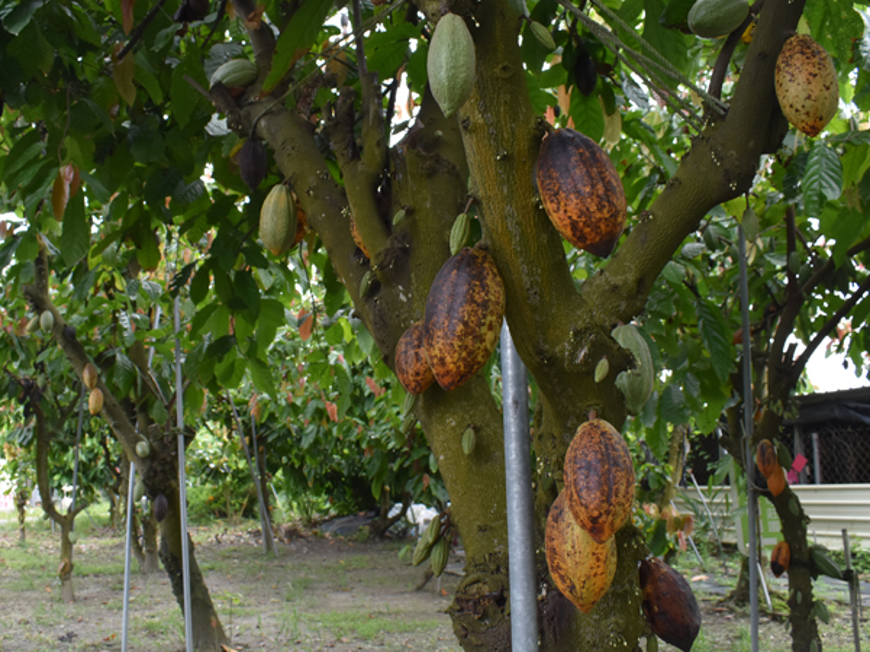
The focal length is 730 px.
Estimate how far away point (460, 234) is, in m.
0.84
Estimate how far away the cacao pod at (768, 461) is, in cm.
216.2
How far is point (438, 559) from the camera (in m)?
1.14
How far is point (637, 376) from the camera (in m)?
0.89
